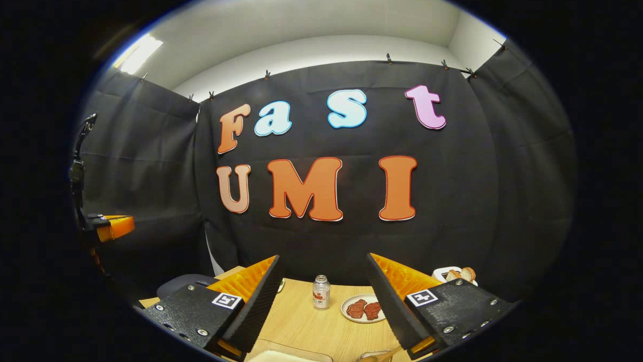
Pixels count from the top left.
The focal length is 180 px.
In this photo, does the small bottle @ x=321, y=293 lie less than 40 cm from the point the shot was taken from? nope
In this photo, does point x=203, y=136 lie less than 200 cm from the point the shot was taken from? yep
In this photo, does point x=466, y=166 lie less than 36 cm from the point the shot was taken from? nope
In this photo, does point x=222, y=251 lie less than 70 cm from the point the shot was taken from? nope
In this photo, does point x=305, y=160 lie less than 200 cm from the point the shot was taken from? yep
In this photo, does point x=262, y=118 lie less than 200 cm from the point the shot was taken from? yep
